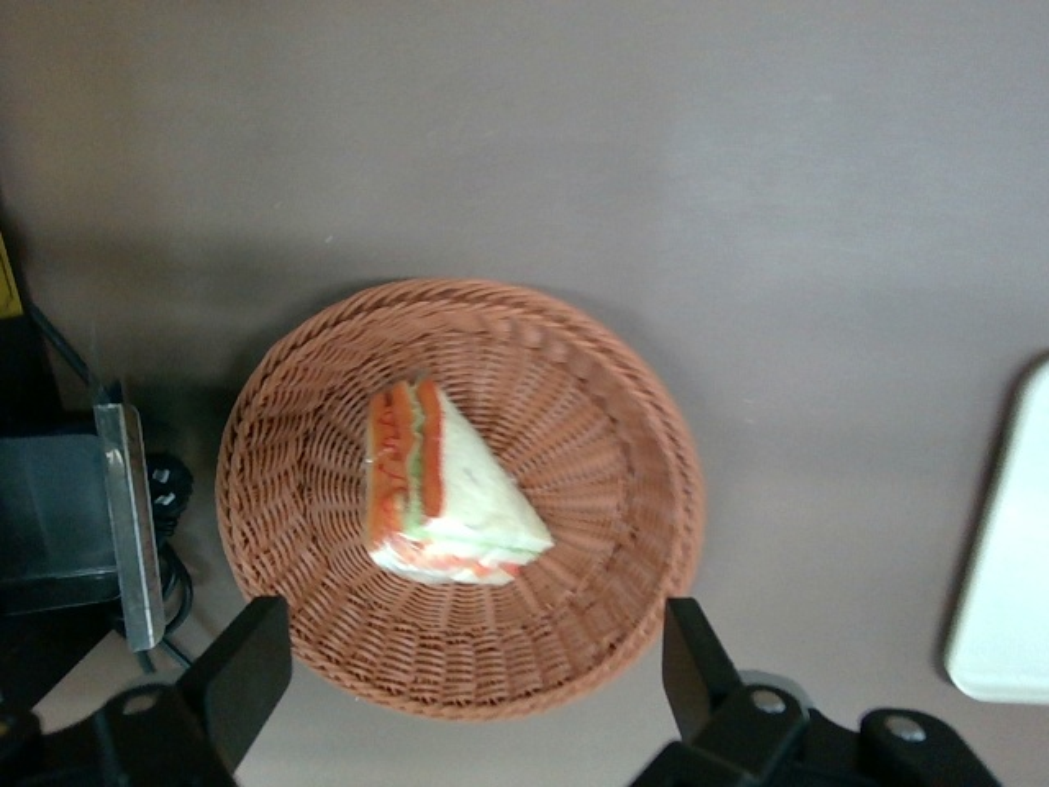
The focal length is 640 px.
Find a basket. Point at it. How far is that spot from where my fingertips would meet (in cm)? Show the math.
Where the fingertips would meet: pixel (481, 606), depth ≈ 16.3 cm
Basket: pixel (574, 413), depth ≈ 40.4 cm
Ahead = object depth - fingertip depth = 40.4 - 16.3 = 24.1 cm
Right of the fingertips ≈ 4.1 cm
Down from the fingertips ≈ -4.5 cm
Straight-line distance = sqrt(ahead^2 + right^2 + down^2) = sqrt(24.1^2 + 4.1^2 + (-4.5)^2) = 24.9 cm
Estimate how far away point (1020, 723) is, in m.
0.489
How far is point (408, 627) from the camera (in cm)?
45.1
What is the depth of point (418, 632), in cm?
45.1
